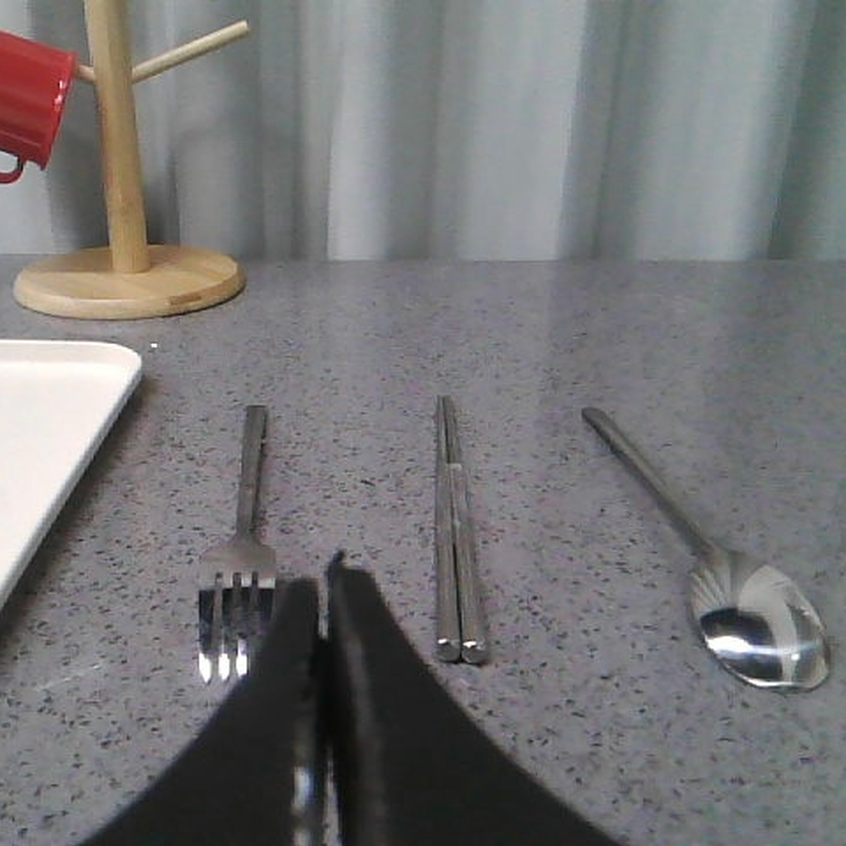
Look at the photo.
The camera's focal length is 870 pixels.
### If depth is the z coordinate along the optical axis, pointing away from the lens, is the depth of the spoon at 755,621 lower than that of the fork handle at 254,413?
yes

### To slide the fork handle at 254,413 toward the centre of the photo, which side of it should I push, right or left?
left

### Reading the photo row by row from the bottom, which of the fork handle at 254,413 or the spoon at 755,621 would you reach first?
the spoon

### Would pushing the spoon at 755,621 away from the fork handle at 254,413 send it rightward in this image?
yes

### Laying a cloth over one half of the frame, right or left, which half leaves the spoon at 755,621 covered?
right

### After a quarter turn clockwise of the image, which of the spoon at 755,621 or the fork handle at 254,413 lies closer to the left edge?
the spoon

